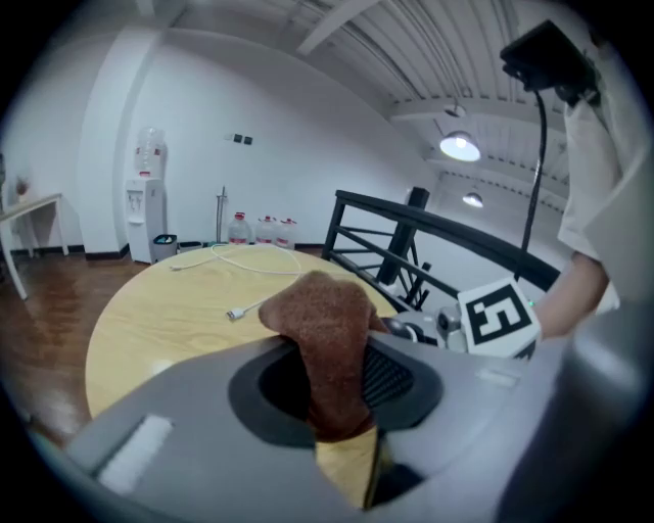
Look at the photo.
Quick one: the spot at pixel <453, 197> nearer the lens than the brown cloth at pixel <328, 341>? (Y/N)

N

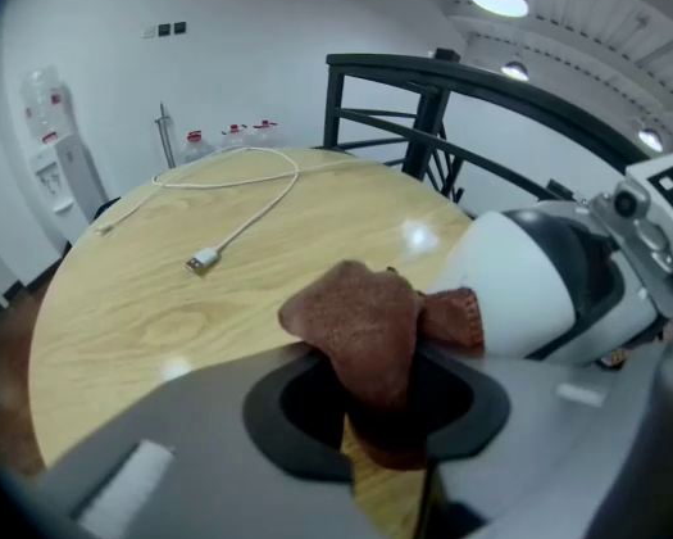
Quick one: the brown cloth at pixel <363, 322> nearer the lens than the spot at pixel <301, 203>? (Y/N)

Y

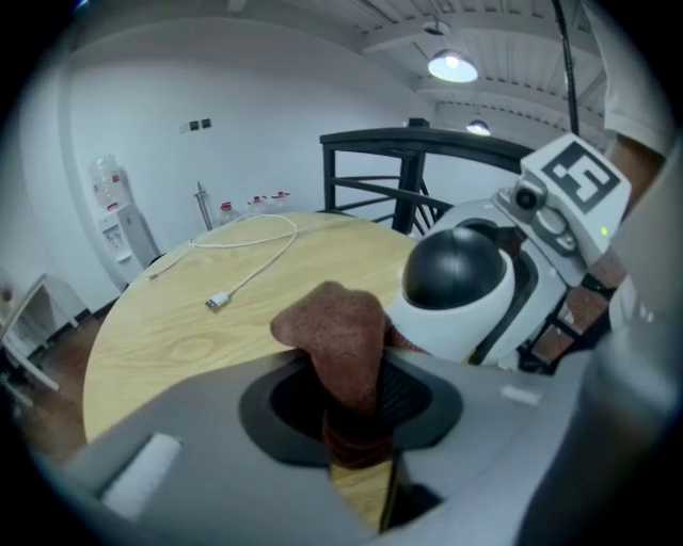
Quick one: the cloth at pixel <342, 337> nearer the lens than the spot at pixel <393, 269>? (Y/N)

Y

